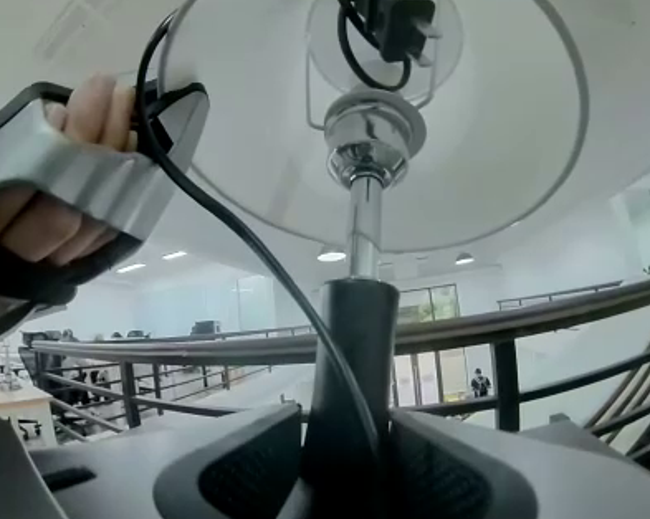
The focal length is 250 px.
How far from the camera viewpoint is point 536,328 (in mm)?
479

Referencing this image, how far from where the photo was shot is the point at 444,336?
54.6 centimetres

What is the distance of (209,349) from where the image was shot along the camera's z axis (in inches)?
28.96

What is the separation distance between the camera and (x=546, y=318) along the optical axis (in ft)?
1.542

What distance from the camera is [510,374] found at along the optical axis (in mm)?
482

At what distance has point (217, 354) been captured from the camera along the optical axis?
719 millimetres

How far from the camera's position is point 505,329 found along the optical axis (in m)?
0.500
